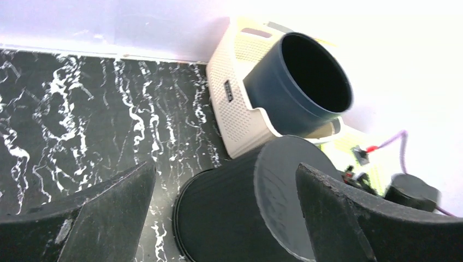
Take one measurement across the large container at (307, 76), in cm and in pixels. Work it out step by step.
Real size ≈ 19.8 cm
Edges: (265, 55), (331, 119)
Size in pixels = √((331 - 265)² + (119 - 55)²) = 92 px
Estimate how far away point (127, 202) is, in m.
0.108
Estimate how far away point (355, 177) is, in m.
0.471
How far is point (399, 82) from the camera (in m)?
0.758
